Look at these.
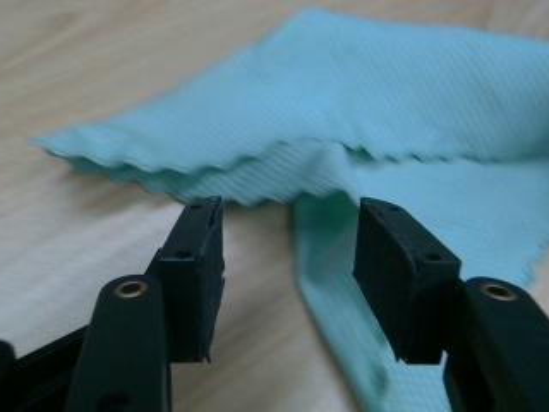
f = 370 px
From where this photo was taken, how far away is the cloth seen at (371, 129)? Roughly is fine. Its depth is about 7 inches.
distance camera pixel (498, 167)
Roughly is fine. Looks like 7 inches.
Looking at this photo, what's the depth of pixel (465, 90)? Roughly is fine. Maybe 7 inches.
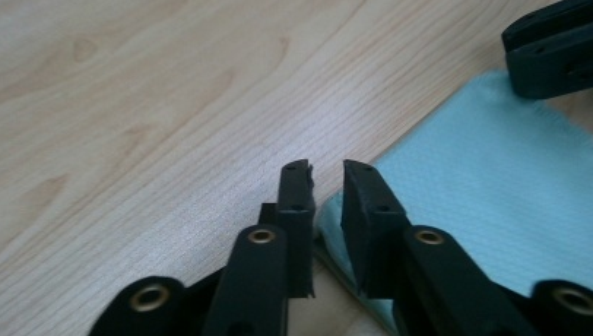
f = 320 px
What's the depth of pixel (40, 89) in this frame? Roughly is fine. About 6 inches from the camera.
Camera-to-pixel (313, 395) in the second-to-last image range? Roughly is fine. The depth is 5 inches.
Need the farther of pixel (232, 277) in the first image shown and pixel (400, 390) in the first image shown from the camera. It would be pixel (232, 277) in the first image shown.
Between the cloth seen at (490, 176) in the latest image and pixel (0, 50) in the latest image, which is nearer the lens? That would be the cloth seen at (490, 176) in the latest image.
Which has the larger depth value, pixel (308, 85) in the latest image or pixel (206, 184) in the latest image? Pixel (308, 85) in the latest image, it's more distant.
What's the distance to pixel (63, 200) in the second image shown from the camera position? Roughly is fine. Maybe 5 inches.
